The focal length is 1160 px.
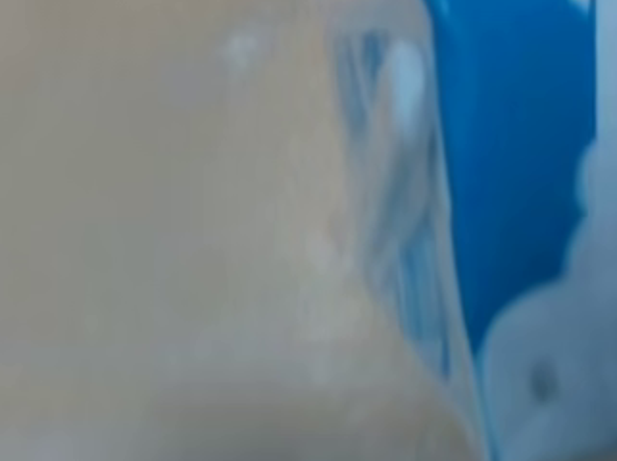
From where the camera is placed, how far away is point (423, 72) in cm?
14.2

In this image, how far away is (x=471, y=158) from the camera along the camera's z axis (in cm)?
13.9

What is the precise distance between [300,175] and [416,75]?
10.1cm

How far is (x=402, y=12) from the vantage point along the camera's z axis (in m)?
0.145

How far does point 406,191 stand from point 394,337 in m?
0.092

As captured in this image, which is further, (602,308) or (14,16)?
(14,16)

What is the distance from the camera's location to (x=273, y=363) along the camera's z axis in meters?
0.248

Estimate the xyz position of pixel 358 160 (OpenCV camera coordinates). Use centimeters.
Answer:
(1.0, -1.5, 24.4)

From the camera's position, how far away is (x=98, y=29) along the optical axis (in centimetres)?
23.4

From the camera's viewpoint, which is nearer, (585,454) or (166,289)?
(585,454)

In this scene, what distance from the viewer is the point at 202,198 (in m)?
0.241

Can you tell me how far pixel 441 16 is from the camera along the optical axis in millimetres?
135

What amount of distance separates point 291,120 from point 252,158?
1.1cm

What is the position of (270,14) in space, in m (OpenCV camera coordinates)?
(-0.008, -0.043, 0.238)

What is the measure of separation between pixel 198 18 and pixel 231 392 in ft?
0.256

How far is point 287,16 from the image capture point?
0.781ft

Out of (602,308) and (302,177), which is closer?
(602,308)

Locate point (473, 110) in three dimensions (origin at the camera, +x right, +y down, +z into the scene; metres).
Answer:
(0.019, -0.014, 0.137)

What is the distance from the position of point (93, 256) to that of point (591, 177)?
127mm

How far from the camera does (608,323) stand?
0.478ft
